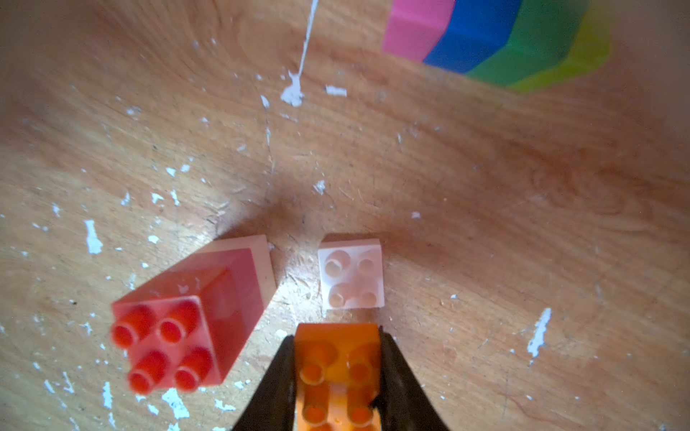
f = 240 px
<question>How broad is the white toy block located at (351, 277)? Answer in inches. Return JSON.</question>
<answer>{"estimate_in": 1.3}</answer>
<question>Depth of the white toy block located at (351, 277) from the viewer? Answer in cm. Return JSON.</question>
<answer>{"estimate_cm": 12.7}</answer>
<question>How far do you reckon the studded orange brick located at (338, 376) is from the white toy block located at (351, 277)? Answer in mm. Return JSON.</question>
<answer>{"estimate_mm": 47}</answer>
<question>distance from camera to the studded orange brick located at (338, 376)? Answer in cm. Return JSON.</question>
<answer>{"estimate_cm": 8.6}</answer>
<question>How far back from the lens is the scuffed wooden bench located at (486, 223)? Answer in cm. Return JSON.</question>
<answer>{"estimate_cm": 12.2}</answer>
